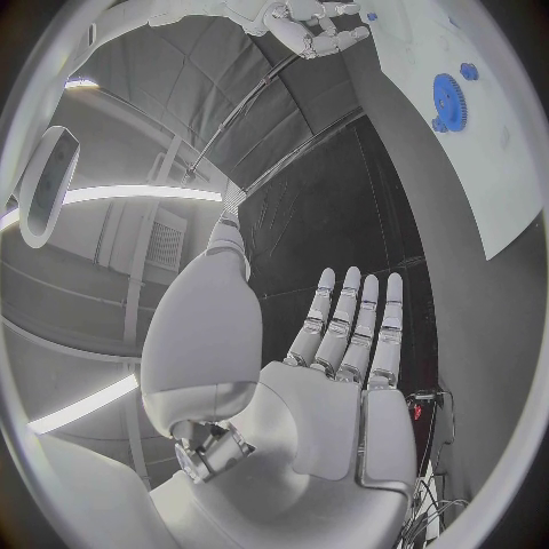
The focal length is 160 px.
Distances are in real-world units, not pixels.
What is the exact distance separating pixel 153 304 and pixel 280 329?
1.249 metres

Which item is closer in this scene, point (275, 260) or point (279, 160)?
point (275, 260)

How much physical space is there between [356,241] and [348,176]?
32.2 cm

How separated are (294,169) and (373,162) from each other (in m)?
0.544

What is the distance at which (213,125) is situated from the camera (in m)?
0.934

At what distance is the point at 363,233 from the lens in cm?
74.6

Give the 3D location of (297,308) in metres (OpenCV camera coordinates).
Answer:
(0.125, 0.158, 0.909)

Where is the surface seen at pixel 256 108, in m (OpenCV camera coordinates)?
(-0.144, -0.962, 0.876)

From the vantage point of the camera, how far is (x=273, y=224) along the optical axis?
3.485 feet

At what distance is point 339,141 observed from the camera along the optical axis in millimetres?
837

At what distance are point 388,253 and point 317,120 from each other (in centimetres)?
99.4

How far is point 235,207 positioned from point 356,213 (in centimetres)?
116.9

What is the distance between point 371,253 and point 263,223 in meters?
0.742

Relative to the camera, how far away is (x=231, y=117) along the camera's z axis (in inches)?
24.01

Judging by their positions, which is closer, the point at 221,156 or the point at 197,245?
the point at 221,156

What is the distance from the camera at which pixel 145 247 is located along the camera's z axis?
4.184 ft

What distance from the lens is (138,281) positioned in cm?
113.1

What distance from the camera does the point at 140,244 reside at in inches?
48.78

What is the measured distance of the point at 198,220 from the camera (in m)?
1.882

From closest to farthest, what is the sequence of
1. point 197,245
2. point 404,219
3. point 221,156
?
point 404,219, point 221,156, point 197,245

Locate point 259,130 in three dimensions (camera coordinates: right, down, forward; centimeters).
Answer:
(-13.7, -89.4, 101.1)

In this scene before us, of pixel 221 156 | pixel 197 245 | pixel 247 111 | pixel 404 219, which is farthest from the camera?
pixel 197 245

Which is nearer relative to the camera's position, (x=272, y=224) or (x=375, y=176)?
(x=375, y=176)
